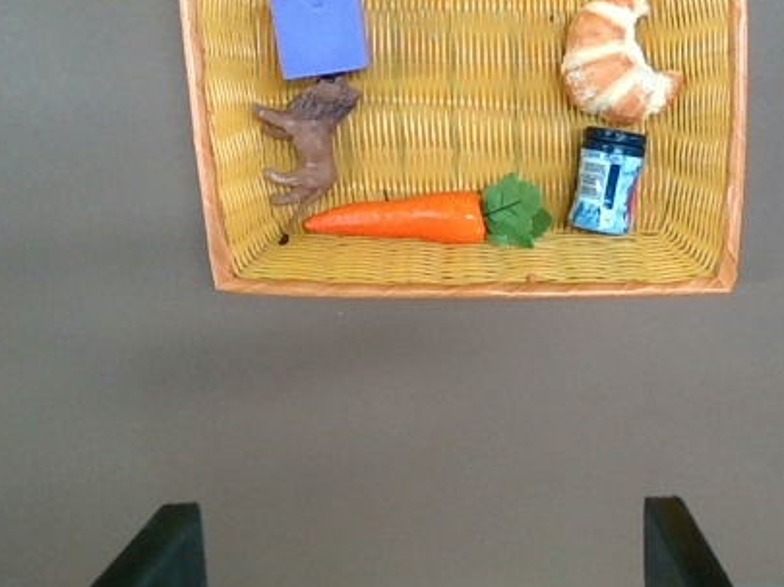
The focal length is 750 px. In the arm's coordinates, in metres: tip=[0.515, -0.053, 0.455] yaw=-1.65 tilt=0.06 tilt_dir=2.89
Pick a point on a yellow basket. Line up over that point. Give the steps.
Yellow basket: pixel (198, 82)
Spot straight below the gripper: (463, 218)
Offset right in the picture ≈ -0.185 m
Offset up in the picture ≈ 0.104 m
Picture right, in the arm's axes = (cos(yaw), sin(yaw)) = (cos(-1.65), sin(-1.65)) = (-0.079, -0.997)
Picture up, in the arm's axes = (-sin(yaw), cos(yaw)) = (0.997, -0.079)
Move = offset right × picture right + offset up × picture up = -0.185 × (-0.079, -0.997) + 0.104 × (0.997, -0.079) = (0.118, 0.176) m
Target = tip + move = (0.515, -0.053) + (0.118, 0.176) = (0.633, 0.123) m
Length of the move = √(0.118² + 0.176²) = 0.212 m
Already lined up (within 0.02 m)? 0.212 ≥ 0.02, so no
